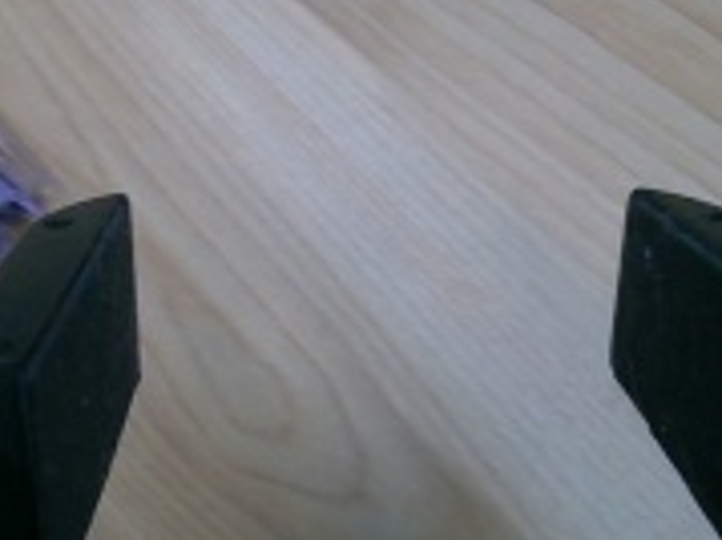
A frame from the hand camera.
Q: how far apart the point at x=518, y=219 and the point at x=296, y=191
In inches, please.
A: 1.5 in
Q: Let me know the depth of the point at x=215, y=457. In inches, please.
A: 5.2 in
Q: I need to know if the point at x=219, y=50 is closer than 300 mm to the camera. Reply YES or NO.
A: YES
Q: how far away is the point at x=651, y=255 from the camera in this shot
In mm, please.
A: 95 mm
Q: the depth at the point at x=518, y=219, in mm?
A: 156 mm
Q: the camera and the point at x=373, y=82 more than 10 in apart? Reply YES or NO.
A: NO
